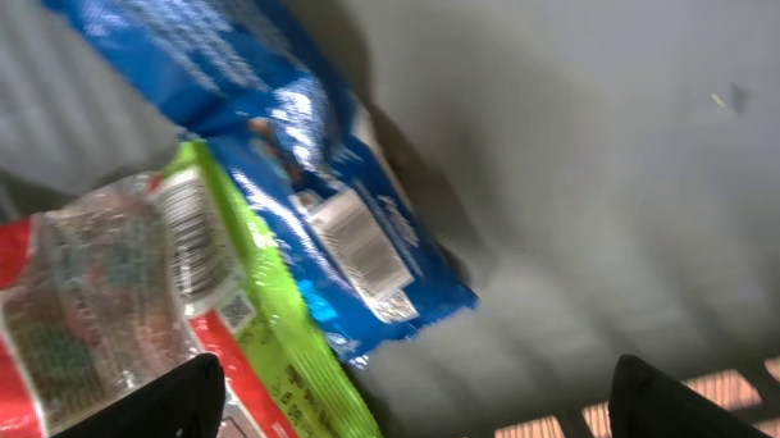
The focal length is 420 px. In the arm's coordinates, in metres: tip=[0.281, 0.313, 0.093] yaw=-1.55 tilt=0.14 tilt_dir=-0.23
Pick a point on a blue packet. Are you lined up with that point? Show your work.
Blue packet: pixel (220, 59)
Where the gripper would land: (402, 262)
Error right in the picture: about -0.054 m
Error up in the picture: about 0.072 m
Picture right, in the arm's axes = (cos(yaw), sin(yaw)) = (cos(-1.55), sin(-1.55)) = (0.021, -1.000)
Picture up, in the arm's axes = (-sin(yaw), cos(yaw)) = (1.000, 0.021)
Move = error right * picture right + error up * picture up = -0.054 * (0.021, -1.000) + 0.072 * (1.000, 0.021) = (0.071, 0.056) m
Target = tip + move = (0.281, 0.313) + (0.071, 0.056) = (0.352, 0.369) m
Distance to move = sqrt(0.071^2 + 0.056^2) = 0.090 m
Lined up (within 0.02 m)? 0.090 >= 0.02, so no
